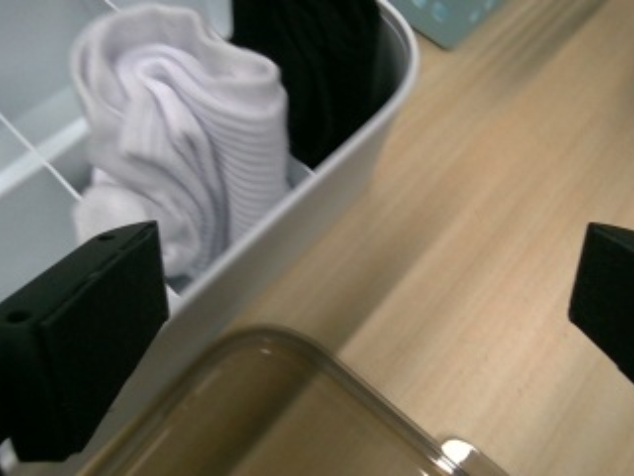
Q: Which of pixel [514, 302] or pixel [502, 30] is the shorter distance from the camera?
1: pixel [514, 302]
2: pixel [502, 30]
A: 1
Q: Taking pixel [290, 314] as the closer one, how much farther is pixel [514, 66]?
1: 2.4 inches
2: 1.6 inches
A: 1
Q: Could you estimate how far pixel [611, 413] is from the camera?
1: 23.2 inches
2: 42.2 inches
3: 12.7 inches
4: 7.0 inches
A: 4
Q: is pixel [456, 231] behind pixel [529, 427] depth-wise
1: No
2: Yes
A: 2
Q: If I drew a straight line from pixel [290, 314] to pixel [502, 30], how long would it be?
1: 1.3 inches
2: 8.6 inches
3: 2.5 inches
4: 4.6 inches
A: 2
